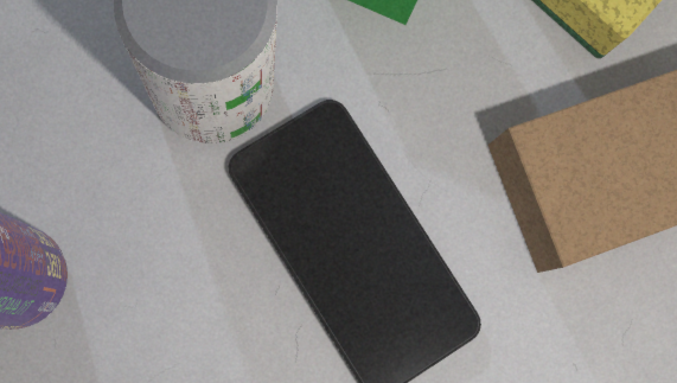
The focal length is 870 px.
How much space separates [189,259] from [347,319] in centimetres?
8.9

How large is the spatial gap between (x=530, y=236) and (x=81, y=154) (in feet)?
0.789

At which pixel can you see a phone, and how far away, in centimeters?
[355, 248], 45.4 centimeters

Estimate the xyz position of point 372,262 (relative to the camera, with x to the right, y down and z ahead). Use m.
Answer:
(0.018, 0.037, 0.454)

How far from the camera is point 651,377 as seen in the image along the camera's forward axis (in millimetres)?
466

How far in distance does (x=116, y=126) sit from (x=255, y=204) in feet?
0.281

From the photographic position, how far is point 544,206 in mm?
432

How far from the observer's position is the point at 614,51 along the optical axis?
49.3 cm

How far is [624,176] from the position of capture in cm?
43.8

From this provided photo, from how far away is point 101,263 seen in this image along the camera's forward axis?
45.0 centimetres

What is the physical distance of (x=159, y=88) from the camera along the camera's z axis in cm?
37.2

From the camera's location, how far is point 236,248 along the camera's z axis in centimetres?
45.7

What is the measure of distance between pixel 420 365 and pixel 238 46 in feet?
0.642

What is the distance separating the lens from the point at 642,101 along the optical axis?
0.445 m

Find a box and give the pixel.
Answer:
(631, 164)

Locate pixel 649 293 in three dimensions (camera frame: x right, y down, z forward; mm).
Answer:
(167, 55, 473)
